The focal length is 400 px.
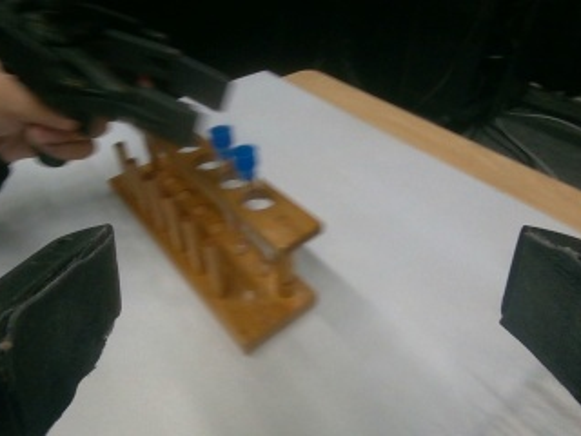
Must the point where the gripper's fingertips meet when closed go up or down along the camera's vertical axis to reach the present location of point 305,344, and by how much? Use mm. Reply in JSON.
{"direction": "down", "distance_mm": 83}

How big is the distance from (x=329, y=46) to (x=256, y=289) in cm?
149.4

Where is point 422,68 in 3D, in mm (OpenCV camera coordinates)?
(483, -552, 1476)

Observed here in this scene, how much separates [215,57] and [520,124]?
133.4 cm

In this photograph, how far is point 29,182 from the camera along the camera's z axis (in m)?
0.42

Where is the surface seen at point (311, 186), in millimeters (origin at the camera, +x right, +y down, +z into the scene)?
(21, -33, 416)

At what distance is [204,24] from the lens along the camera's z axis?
1.22 m

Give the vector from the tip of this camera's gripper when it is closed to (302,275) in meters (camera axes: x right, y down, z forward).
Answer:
(0.006, 0.041, 0.215)

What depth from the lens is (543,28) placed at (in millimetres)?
1497

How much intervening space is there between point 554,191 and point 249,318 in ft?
1.22

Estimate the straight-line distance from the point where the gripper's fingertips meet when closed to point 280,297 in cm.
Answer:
18.7

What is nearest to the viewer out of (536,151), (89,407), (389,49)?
(89,407)

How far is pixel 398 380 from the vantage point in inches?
10.32

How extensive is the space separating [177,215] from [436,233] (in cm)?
23.0

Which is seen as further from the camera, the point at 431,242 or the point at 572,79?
the point at 572,79

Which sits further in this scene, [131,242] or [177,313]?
[131,242]

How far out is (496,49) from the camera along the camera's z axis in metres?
1.52

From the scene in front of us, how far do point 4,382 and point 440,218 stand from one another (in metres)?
0.37

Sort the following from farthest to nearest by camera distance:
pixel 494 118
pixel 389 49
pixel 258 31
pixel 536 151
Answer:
1. pixel 494 118
2. pixel 536 151
3. pixel 389 49
4. pixel 258 31

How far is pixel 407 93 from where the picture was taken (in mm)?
1555

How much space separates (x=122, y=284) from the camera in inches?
12.44

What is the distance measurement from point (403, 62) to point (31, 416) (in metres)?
1.63

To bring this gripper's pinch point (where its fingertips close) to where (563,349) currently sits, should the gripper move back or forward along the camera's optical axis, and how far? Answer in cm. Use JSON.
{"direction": "back", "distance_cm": 3.7}

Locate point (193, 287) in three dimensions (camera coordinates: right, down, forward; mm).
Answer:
(-77, 55, 308)

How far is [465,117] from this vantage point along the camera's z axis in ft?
5.31

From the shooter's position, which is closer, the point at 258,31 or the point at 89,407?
the point at 89,407

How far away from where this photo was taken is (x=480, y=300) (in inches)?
12.22
